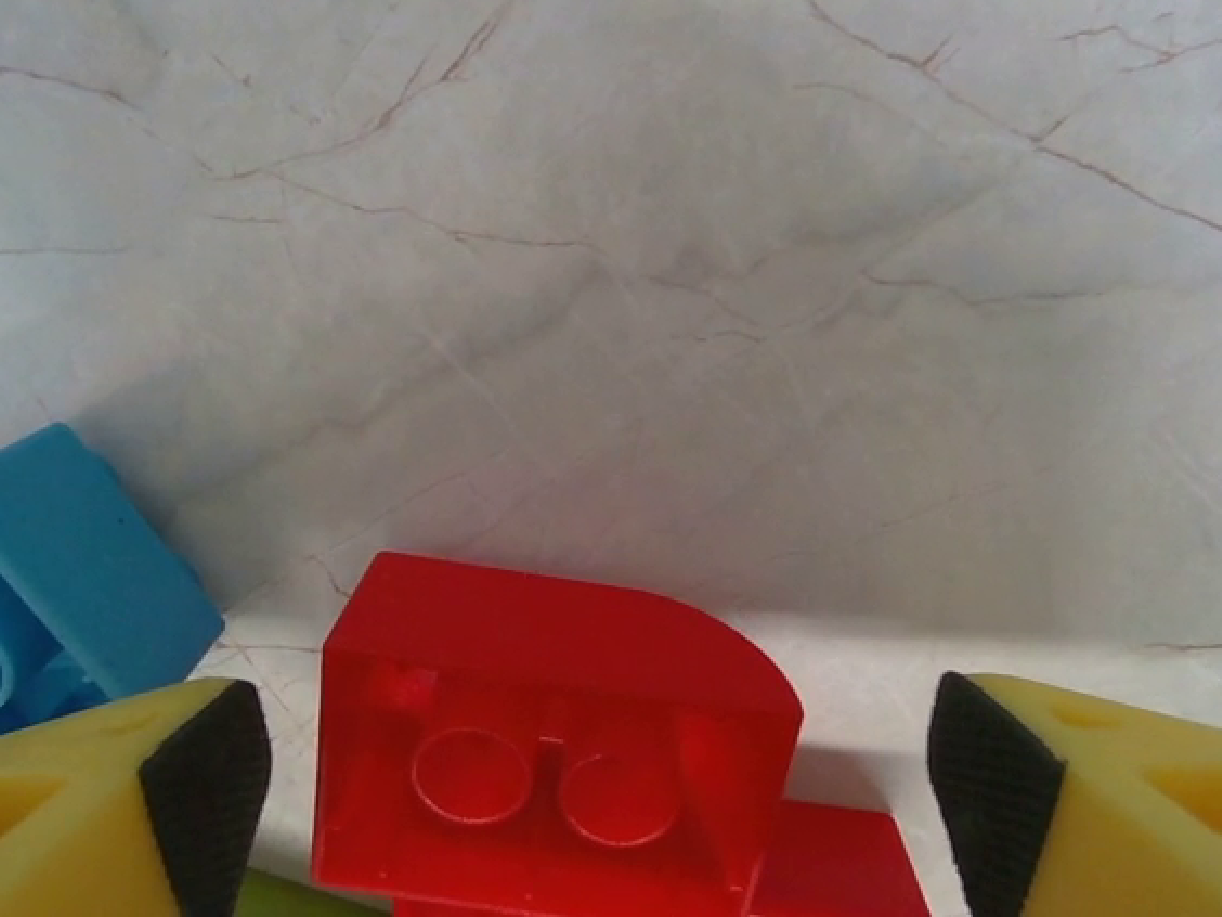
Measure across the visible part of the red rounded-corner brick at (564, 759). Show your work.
Real size ≈ 4.8 cm
Edges: (319, 722), (784, 793)
Size in pixels = √((784 − 319)² + (793 − 722)²) = 470 px
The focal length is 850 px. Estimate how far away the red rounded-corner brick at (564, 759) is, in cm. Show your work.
Depth = focal length × real size / size in pixels = 850 × 4.8 / 470 = 8.7 cm
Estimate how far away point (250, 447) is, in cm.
10.2
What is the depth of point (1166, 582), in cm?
10.2
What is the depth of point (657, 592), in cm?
10.6
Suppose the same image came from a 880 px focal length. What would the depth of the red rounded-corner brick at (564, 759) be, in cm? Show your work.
Depth = focal length × real size / size in pixels = 880 × 4.8 / 470 = 9.0 cm
